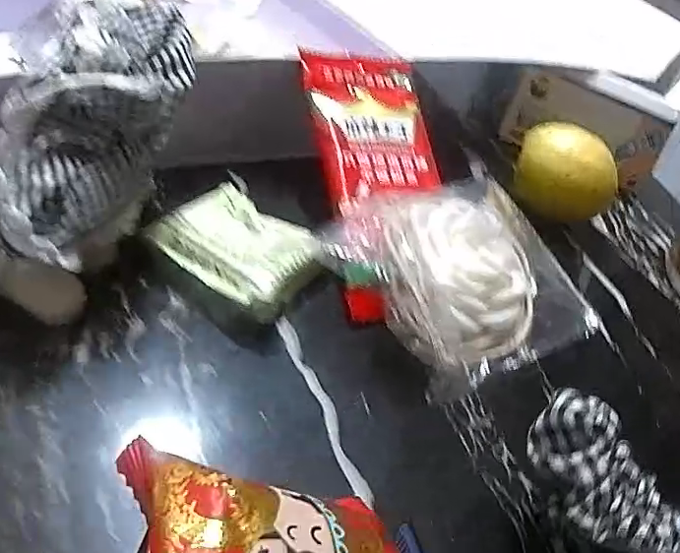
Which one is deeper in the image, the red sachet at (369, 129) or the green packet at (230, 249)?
red sachet
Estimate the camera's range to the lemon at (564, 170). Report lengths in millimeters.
304
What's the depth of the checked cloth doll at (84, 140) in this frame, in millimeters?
180
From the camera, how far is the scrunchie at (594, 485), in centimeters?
15.2
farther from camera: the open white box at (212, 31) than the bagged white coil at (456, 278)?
yep
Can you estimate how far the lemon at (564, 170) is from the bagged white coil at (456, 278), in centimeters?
12.5
